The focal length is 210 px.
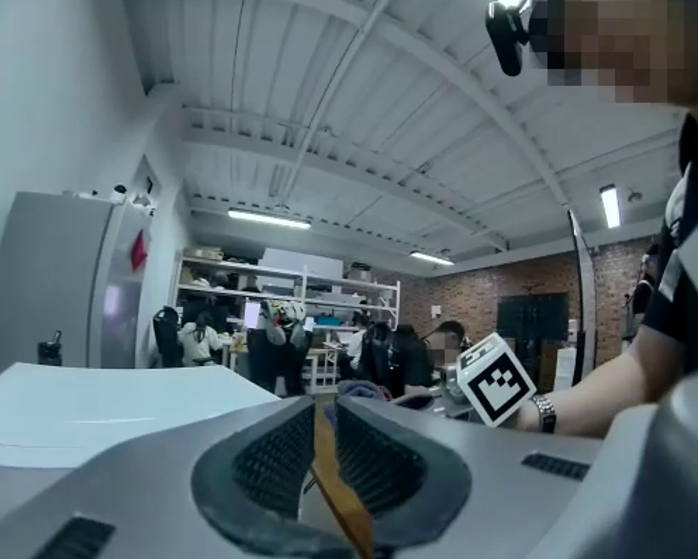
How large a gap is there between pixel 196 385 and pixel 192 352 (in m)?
2.059

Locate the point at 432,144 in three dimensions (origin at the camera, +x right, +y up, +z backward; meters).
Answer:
(0.861, 1.362, -1.927)

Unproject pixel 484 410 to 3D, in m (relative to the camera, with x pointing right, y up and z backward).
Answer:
(0.136, -0.124, -0.170)

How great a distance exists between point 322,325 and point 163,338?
237.1 cm

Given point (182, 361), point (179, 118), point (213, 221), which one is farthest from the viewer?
point (213, 221)

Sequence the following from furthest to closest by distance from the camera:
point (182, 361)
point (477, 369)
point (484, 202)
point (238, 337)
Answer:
point (484, 202)
point (238, 337)
point (182, 361)
point (477, 369)

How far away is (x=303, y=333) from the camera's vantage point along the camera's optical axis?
1454 millimetres

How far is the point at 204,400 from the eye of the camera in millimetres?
248

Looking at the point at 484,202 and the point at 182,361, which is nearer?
the point at 182,361

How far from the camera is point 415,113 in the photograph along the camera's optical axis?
1.594 m

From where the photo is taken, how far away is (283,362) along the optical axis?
1.446m

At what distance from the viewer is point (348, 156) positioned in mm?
2228

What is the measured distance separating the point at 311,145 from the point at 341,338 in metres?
2.750

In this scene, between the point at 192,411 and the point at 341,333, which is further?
the point at 341,333

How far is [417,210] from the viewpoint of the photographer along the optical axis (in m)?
3.235

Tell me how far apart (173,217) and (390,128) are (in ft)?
9.047

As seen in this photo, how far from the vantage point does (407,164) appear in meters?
2.269

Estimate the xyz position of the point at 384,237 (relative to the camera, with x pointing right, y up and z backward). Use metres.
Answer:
(0.749, 0.879, -4.401)

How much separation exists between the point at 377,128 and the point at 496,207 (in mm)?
2197

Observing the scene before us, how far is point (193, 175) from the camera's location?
7.687ft

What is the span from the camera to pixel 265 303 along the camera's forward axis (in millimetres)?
1466

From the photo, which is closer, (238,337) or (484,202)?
(238,337)

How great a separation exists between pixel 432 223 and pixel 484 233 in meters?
0.968
